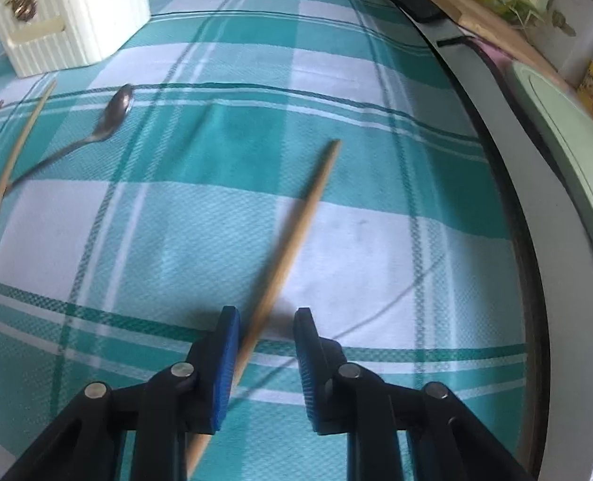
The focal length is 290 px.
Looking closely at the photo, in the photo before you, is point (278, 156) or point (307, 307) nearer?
point (307, 307)

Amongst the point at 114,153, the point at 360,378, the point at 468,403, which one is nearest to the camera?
the point at 360,378

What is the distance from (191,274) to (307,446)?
96mm

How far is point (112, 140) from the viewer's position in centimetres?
15.6

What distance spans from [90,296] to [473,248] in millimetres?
220

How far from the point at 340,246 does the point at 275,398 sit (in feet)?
0.263

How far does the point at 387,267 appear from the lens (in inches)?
5.75

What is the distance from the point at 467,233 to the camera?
16.5 cm

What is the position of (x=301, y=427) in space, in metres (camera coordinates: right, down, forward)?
(0.004, 0.081, 0.107)

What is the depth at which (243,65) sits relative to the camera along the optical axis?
8.05 inches

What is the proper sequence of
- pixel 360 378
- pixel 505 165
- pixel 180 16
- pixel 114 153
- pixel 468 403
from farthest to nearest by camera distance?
pixel 180 16 → pixel 505 165 → pixel 114 153 → pixel 468 403 → pixel 360 378

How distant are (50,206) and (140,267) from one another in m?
0.082

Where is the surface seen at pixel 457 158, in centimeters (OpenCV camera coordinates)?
(12.7, -6.3, 19.5)

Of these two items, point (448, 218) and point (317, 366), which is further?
point (448, 218)

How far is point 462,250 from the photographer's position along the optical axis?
15.9 cm

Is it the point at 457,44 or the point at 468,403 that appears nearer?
the point at 468,403

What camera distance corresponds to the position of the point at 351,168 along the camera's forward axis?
17.1cm

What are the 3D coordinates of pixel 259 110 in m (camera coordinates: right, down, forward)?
(-0.023, -0.088, 0.181)

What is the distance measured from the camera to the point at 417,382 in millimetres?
121

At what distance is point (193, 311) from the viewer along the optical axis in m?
0.123

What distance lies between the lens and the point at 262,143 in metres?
0.169

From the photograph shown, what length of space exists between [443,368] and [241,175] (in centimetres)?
15.1

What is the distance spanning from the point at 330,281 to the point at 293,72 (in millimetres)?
171
